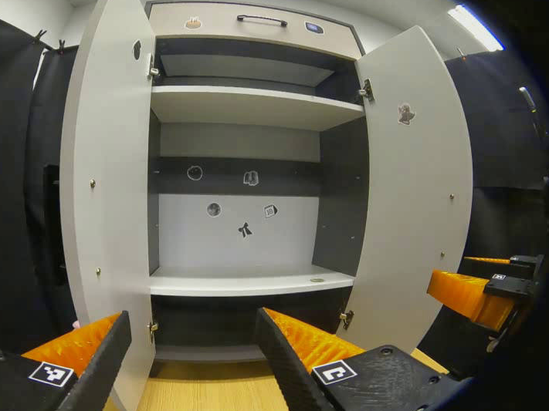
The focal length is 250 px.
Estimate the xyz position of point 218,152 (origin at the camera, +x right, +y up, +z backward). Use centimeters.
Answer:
(-14.9, 16.9, -66.0)

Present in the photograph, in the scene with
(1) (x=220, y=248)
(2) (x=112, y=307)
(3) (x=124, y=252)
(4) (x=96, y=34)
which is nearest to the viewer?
(4) (x=96, y=34)

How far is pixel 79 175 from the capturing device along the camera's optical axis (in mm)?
153

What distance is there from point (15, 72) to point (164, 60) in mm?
645

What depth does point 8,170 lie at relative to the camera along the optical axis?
0.444 metres

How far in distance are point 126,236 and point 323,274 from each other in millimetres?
493

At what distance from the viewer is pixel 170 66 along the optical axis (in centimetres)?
48.4

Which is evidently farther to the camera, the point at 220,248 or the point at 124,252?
the point at 220,248

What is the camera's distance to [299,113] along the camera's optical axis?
0.532 m

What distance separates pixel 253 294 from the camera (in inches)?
19.06

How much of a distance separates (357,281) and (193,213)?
1.553 ft

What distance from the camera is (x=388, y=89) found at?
1.307ft

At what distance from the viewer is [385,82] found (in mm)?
400

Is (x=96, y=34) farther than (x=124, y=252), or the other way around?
(x=124, y=252)

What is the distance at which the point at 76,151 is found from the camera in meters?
0.145

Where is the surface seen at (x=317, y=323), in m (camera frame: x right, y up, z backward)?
(0.151, -0.380, -0.644)

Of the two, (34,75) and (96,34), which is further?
(34,75)

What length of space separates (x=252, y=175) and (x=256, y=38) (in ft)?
1.383

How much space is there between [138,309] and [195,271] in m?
0.291

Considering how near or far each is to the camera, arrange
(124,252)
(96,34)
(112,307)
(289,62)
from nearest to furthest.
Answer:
1. (96,34)
2. (112,307)
3. (124,252)
4. (289,62)

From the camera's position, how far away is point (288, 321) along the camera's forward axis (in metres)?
0.129

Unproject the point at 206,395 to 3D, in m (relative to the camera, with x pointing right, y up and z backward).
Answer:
(-0.119, -0.564, -0.445)

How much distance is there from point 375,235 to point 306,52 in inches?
17.99
